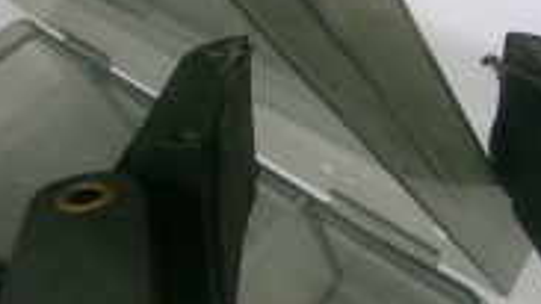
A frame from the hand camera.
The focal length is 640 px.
camera range to pixel (223, 90): 0.085 metres
pixel (87, 146) z-depth: 0.225 metres
pixel (193, 140) camera range: 0.075 metres
pixel (161, 187) depth: 0.075 metres
proximity winner pixel (107, 211) vs pixel (87, 160): pixel (107, 211)
pixel (175, 146) z distance from camera: 0.075 metres
